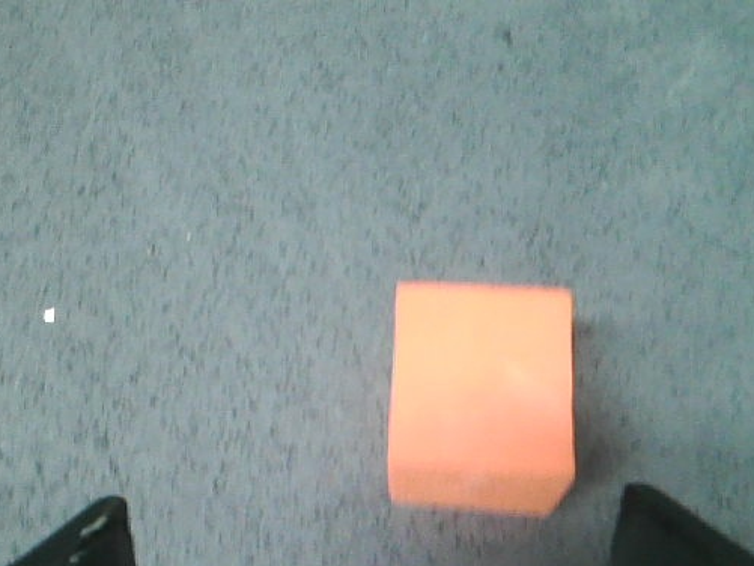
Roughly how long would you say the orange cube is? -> 81mm
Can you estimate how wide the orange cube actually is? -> 57mm
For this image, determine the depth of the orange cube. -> 236mm
